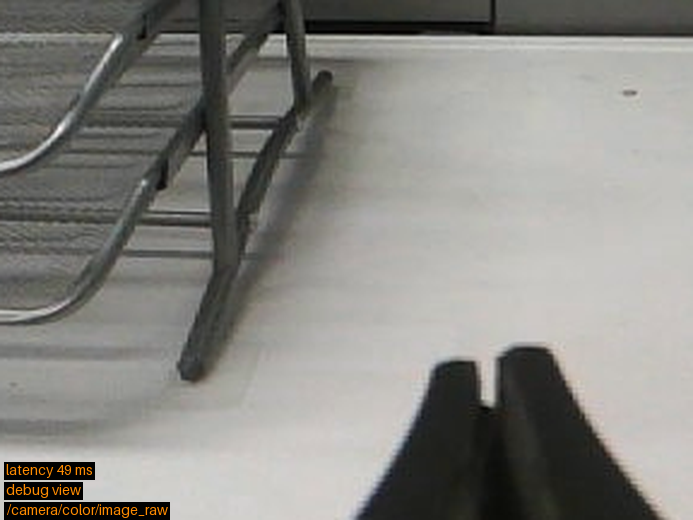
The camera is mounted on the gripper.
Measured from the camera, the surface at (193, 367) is 450 mm away.
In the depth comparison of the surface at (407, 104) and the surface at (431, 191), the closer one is the surface at (431, 191).
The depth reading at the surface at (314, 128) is 634 mm.
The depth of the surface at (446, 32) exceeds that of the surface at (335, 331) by 271 mm.
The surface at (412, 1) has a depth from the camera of 736 mm.
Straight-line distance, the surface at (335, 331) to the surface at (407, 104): 216 mm.
